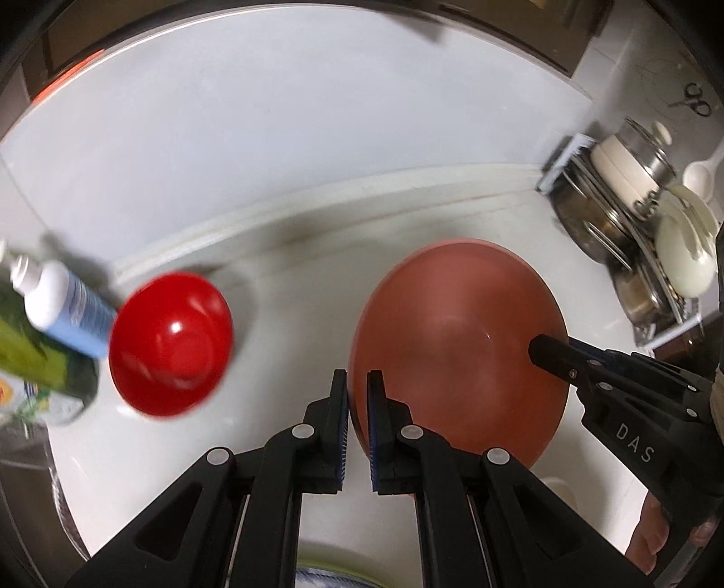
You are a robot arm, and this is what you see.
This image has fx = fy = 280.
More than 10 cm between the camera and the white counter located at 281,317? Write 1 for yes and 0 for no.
1
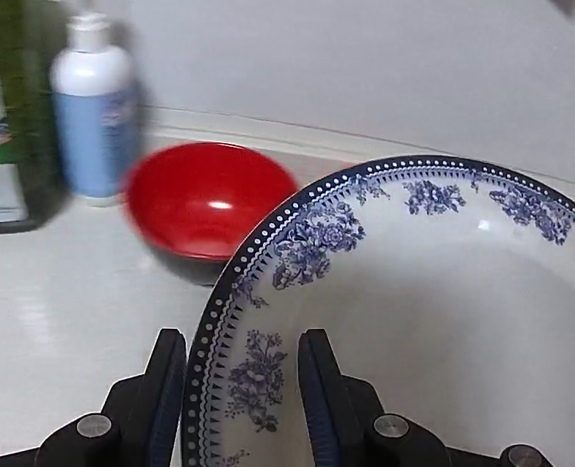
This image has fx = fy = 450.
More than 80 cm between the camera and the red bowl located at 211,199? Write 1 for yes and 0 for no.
0
